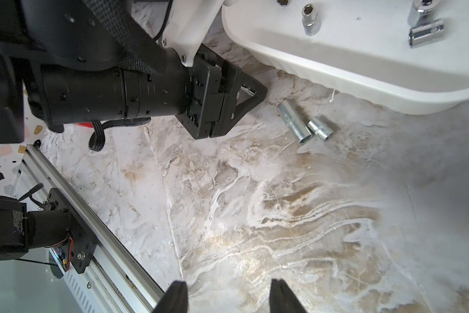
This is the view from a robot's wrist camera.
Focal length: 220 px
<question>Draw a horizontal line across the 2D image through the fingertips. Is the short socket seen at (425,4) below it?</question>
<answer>no</answer>
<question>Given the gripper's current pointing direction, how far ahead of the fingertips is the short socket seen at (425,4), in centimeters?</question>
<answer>16.9</answer>
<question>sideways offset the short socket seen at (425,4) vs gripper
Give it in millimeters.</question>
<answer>right: 169</answer>
